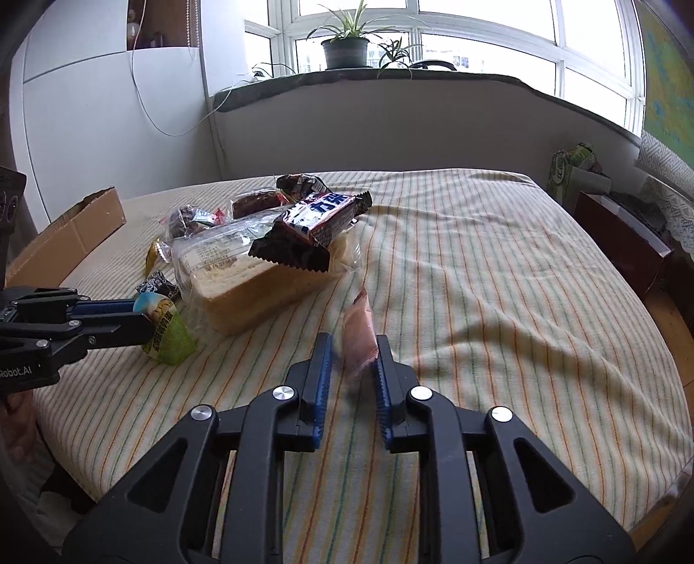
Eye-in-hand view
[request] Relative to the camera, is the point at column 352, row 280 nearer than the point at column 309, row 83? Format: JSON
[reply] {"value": true}
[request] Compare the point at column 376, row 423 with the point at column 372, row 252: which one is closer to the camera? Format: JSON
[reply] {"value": "point at column 376, row 423"}
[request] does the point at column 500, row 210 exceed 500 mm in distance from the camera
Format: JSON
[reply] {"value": false}
